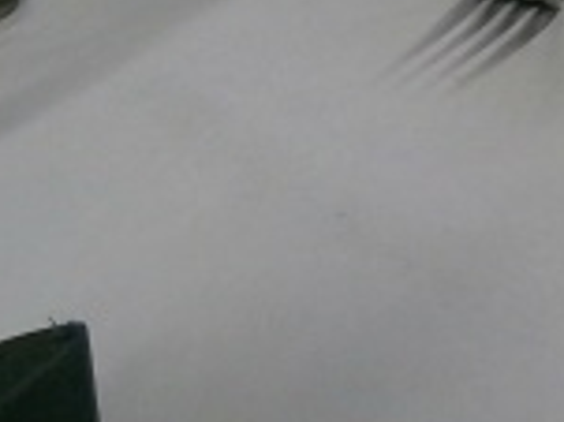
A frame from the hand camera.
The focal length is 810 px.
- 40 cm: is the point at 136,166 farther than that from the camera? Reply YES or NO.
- NO.
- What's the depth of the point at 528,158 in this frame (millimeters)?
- 173 mm.
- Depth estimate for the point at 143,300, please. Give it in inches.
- 5.9 in.
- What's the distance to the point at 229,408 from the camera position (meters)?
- 0.135 m.
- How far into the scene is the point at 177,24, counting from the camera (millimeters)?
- 204 mm.
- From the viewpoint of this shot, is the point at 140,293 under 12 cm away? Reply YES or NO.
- NO.
